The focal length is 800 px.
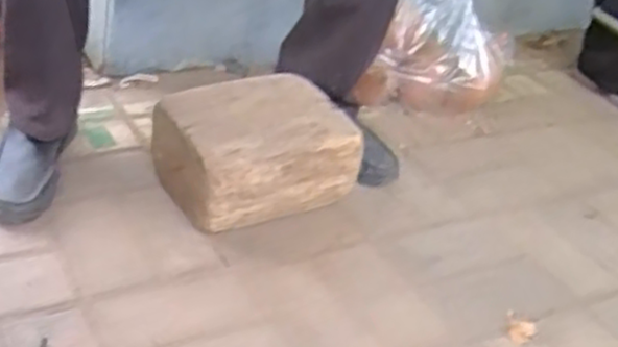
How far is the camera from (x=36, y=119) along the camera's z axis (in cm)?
102.0

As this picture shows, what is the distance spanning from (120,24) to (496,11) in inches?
35.19

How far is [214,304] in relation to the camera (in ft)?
3.036

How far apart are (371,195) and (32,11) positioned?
52.7cm

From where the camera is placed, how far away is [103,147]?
3.860 feet

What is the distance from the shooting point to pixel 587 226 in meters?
1.210

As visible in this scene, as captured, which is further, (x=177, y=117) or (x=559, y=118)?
(x=559, y=118)

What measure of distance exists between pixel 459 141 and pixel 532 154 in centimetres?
12.0

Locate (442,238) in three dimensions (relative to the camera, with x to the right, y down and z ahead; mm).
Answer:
(180, 87, 1110)

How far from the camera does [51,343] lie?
2.737ft

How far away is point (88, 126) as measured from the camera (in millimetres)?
1199

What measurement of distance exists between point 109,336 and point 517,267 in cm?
54.2

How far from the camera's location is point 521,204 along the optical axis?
1.219m

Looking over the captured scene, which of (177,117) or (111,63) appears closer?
(177,117)

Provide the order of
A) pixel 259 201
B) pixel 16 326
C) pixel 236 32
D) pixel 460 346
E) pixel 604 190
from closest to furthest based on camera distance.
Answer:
pixel 16 326, pixel 460 346, pixel 259 201, pixel 604 190, pixel 236 32

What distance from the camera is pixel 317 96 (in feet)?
3.728

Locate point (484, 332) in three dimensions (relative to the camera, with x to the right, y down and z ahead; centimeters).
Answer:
(20.4, 18.6, 96.0)

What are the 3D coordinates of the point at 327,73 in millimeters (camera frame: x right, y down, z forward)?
(26, -146, 1168)

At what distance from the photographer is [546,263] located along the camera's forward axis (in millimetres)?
1114

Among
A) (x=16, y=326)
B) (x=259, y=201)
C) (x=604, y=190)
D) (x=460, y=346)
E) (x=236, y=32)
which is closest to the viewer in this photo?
(x=16, y=326)

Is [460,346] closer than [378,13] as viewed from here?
Yes

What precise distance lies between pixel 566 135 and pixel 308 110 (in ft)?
1.870

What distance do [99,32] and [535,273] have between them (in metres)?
0.765
